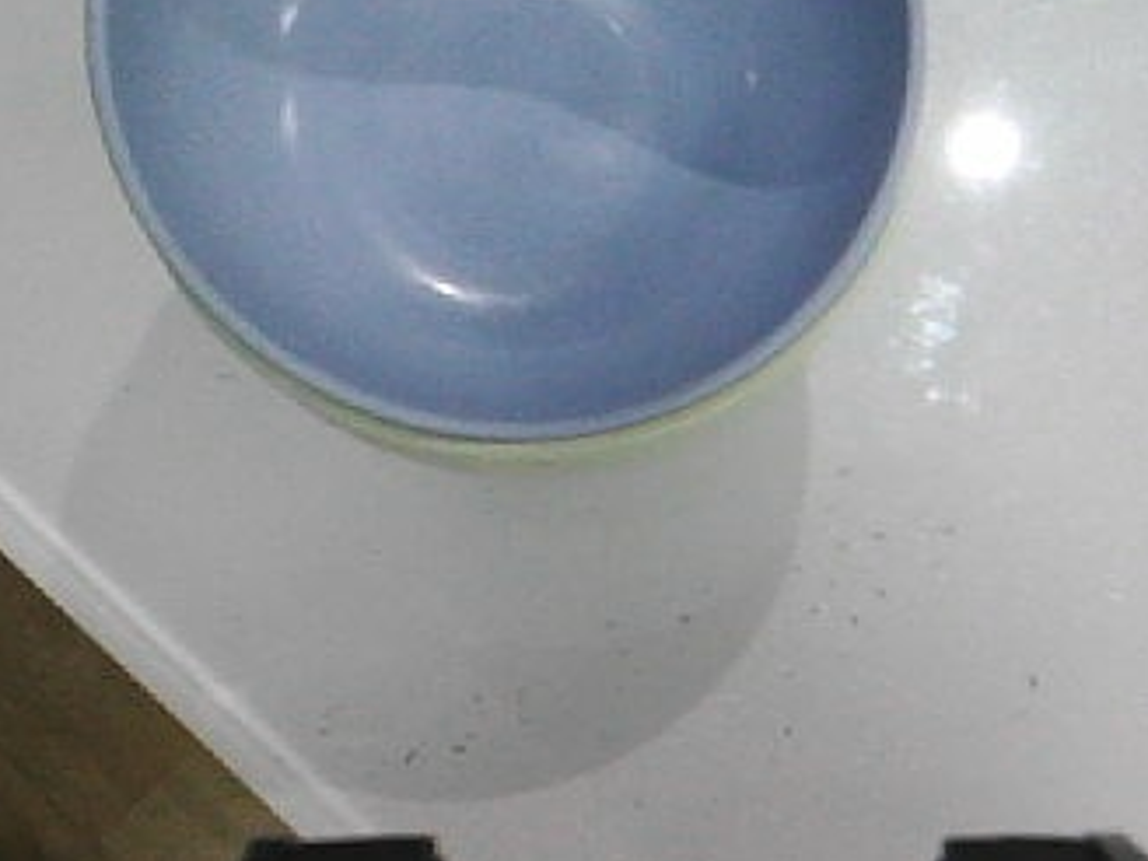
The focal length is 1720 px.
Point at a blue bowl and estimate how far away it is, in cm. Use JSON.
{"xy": [502, 12], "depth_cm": 33.8}
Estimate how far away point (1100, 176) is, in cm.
35.8
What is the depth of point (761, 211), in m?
0.319
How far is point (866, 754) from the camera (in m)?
0.317
